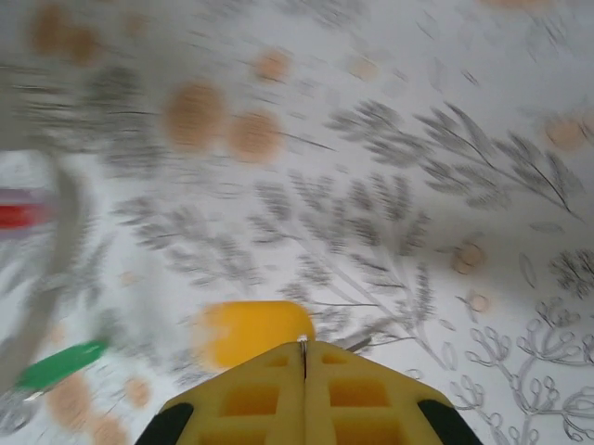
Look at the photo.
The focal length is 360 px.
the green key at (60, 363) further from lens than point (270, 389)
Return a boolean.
True
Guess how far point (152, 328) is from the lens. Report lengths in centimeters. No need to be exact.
21 centimeters.
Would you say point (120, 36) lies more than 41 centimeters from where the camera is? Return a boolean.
False
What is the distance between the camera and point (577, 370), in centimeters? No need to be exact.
14 centimeters.
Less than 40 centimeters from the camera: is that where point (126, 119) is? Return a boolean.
True
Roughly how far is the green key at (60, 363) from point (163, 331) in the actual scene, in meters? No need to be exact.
0.06 meters.
